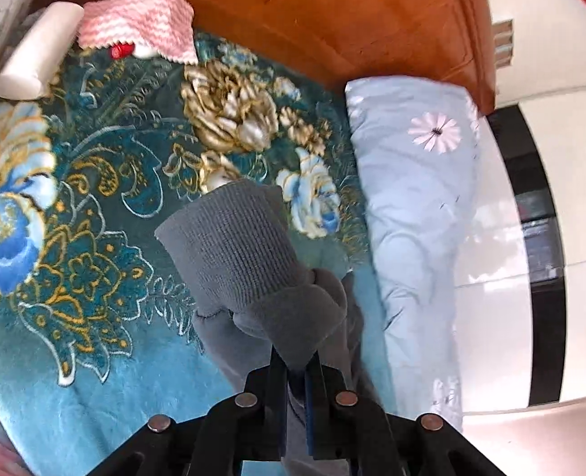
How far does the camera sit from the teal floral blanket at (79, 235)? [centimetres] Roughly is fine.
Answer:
It's 22 cm away.
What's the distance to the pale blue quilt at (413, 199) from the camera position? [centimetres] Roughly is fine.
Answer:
69 cm from the camera.
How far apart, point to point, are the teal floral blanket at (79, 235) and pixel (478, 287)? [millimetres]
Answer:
It comes to 1876 mm.
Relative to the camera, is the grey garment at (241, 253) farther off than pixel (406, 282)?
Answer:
no
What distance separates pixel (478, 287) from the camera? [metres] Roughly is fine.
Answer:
The camera is 1.45 m from pixel (478, 287).
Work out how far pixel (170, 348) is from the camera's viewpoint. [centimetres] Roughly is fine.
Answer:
That's 26 cm.
